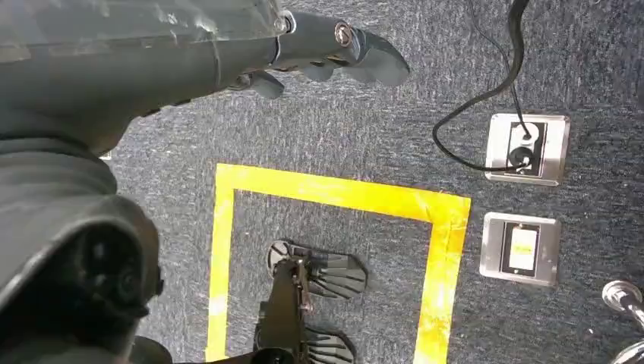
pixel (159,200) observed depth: 95.3 cm.
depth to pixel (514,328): 60.0 cm.
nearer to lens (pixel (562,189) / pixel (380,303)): Pixel (562,189).
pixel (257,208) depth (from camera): 81.1 cm.
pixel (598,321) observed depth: 54.9 cm.
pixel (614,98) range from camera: 51.4 cm.
